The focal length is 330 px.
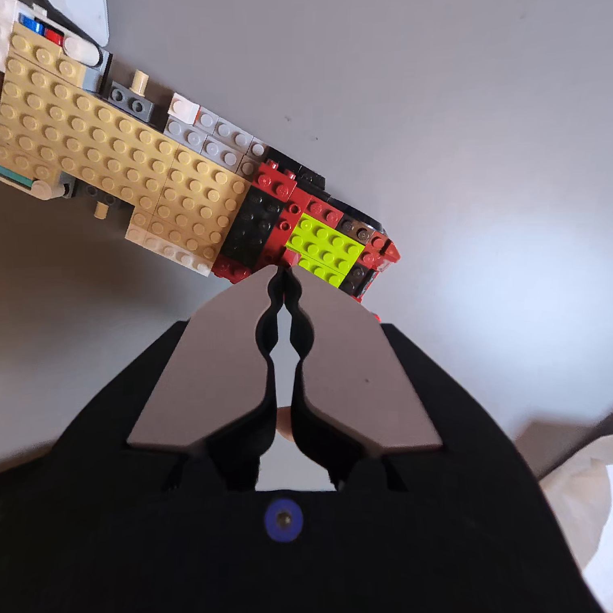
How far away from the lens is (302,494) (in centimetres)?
5.4

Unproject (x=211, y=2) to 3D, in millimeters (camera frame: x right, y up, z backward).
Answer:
(-38, 119, -119)

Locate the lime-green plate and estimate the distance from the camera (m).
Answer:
(324, 247), 0.145 m

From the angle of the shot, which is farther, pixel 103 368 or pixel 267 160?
pixel 103 368

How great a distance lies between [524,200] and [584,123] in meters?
0.038

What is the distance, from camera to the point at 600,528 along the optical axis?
21.5 cm

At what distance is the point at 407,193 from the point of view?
160mm

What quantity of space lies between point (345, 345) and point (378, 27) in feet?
0.428

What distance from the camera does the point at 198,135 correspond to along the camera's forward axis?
127 millimetres

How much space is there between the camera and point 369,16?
126 millimetres

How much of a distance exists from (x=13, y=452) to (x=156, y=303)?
0.538 feet

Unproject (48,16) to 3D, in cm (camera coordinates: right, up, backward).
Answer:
(-10.1, 11.3, -11.3)

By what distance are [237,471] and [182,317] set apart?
0.386 ft

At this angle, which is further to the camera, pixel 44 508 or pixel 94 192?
pixel 94 192

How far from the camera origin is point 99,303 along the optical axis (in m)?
0.172

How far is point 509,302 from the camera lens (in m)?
0.193

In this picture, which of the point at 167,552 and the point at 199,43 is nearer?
the point at 167,552

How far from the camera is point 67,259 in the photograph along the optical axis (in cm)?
16.0
